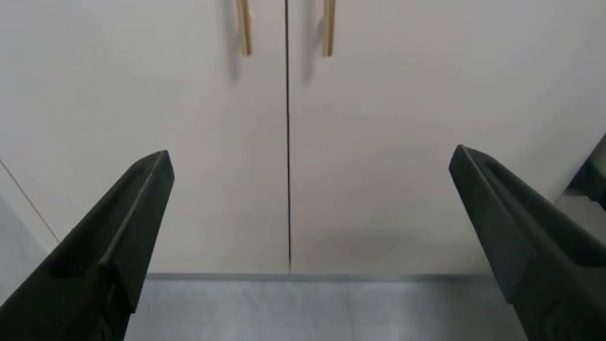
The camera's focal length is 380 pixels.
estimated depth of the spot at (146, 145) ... 45.7 centimetres
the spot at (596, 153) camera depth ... 53.3 centimetres
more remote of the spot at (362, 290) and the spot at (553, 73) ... The spot at (362, 290)
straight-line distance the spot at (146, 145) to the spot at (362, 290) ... 53.0 centimetres
